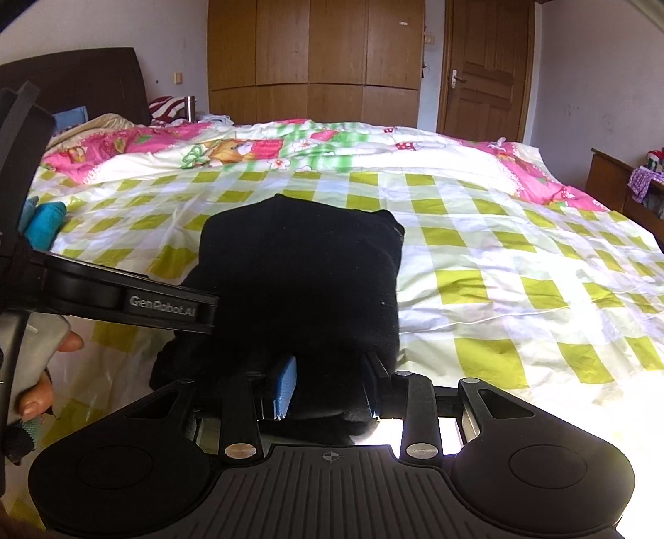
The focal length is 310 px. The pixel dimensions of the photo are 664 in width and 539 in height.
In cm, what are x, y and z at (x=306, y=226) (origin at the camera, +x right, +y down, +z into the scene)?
(-2.6, -5.8, 29.1)

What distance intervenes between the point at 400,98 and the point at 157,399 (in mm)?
2406

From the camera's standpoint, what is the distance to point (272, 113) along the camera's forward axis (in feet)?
6.818

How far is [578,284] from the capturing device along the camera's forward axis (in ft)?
1.024

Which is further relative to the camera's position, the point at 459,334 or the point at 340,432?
the point at 459,334

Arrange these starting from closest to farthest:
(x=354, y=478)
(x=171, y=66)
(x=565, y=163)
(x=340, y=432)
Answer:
1. (x=354, y=478)
2. (x=340, y=432)
3. (x=171, y=66)
4. (x=565, y=163)

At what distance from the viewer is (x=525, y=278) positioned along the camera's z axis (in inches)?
12.65

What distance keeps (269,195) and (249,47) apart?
212.9cm

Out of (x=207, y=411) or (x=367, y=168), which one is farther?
(x=367, y=168)

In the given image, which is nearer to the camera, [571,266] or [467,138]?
[571,266]

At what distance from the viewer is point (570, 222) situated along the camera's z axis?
484 millimetres

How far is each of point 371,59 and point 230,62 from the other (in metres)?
1.063

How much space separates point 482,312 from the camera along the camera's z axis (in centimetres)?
27.4

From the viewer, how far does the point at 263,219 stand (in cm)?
29.4

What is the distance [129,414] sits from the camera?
0.062 m

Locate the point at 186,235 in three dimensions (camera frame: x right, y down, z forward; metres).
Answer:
(-0.193, -0.067, 0.372)

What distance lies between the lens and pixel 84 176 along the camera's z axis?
593 millimetres

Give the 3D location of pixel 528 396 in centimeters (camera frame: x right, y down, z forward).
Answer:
(14.6, 8.2, 18.8)

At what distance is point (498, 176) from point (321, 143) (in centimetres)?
43.0

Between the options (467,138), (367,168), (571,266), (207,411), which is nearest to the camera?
(207,411)

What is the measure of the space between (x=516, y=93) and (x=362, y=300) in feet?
10.310

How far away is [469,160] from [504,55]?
2.556 m

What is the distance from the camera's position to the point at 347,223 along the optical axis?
0.307 m
